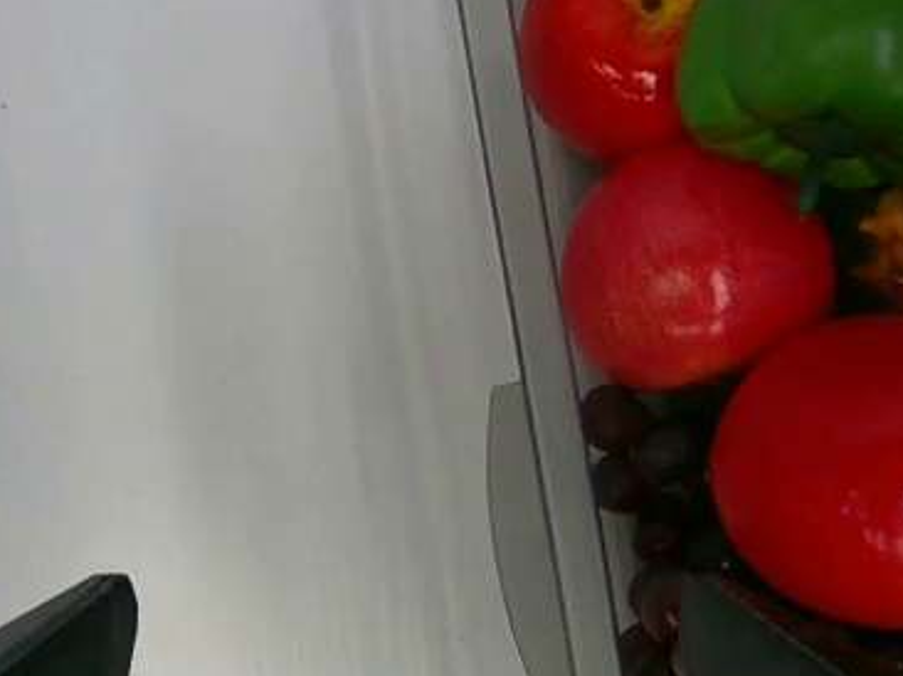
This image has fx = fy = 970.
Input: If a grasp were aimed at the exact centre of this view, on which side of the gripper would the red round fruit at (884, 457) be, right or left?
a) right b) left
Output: a)
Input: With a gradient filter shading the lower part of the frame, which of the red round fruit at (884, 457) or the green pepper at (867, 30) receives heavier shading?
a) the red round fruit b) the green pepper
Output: a)
